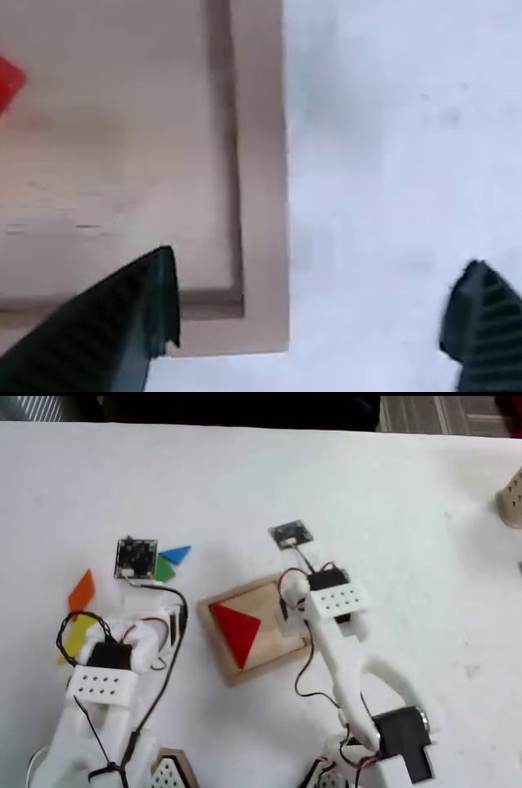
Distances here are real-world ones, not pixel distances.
distance from the spot at x=133, y=177 to the spot at x=11, y=249:
3.6 centimeters.
the spot at x=435, y=49 z distance from camera:
14.8 centimeters.
the spot at x=11, y=249 depth:
16.0 centimeters.
